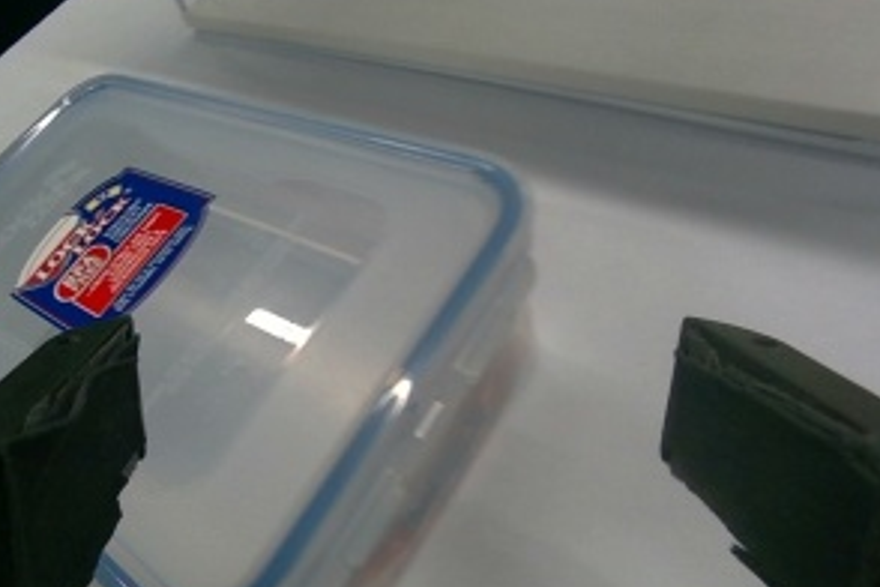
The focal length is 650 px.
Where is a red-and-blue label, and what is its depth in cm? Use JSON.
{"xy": [112, 247], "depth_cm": 19.3}
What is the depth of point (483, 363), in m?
0.202
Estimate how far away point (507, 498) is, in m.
0.179
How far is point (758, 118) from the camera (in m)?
0.213
